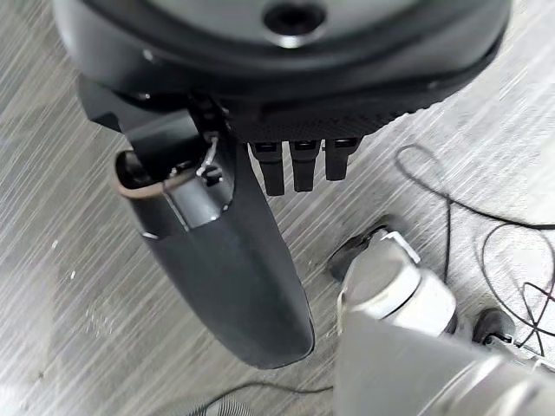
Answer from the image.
Operator: At what distance from the camera does pixel (101, 217) appear?
Robot: Approximately 714 millimeters.
Operator: farther from camera: pixel (548, 235) or pixel (83, 197)?
Robot: Pixel (83, 197).
Operator: Depth-wise, which is further back, pixel (506, 100) or pixel (249, 342)?
Robot: Pixel (506, 100).
Operator: How much distance separates the camera from pixel (468, 309)?
Robot: Approximately 556 millimeters.
Operator: Along the viewing direction, how far away is pixel (486, 313)?
Robot: Approximately 550 millimeters.
